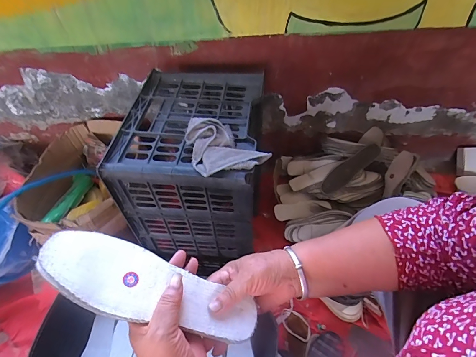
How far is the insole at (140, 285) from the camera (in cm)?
30.9
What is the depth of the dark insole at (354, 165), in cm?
94.8
